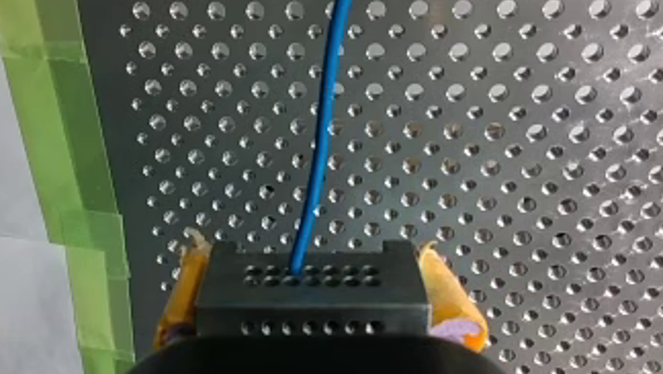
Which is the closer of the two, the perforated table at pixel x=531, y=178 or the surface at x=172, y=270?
The perforated table at pixel x=531, y=178.
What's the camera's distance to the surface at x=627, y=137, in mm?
309 mm.
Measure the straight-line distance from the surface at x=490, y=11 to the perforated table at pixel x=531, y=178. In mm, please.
89 mm.
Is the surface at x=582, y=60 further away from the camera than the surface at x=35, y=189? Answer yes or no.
No.
